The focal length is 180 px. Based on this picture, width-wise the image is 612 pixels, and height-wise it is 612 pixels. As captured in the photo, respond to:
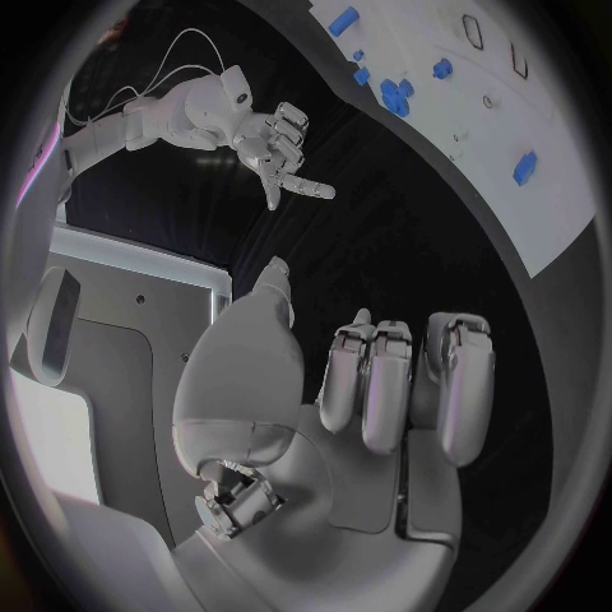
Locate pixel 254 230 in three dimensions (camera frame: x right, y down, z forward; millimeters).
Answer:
(-428, -469, 1265)

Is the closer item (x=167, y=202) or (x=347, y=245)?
(x=347, y=245)

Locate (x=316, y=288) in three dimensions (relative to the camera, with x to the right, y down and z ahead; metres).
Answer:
(0.033, -0.055, 0.728)

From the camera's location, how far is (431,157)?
24.0cm

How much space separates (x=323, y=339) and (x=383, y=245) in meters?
0.365

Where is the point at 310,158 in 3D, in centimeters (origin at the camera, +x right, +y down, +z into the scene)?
(0.8, -64.7, 82.7)

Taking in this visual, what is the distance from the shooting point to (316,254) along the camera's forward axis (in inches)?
29.19

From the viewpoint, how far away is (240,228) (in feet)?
4.385

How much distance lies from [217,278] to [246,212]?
0.658 metres

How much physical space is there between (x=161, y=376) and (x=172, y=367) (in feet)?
0.366

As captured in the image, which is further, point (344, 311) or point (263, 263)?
point (263, 263)

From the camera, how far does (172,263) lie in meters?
1.299

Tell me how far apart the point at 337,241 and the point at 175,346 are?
1.350 metres

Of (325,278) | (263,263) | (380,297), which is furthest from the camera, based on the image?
(263,263)

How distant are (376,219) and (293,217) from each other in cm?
50.6

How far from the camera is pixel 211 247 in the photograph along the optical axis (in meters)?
1.422

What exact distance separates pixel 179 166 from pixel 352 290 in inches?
46.15

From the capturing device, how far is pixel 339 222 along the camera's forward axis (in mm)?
648

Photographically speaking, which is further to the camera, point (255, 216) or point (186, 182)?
point (255, 216)

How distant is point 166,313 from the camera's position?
1.147 meters

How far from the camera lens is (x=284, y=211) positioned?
95.7cm

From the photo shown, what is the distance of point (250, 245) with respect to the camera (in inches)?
51.20

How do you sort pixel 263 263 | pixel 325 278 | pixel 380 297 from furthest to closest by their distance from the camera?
1. pixel 263 263
2. pixel 325 278
3. pixel 380 297
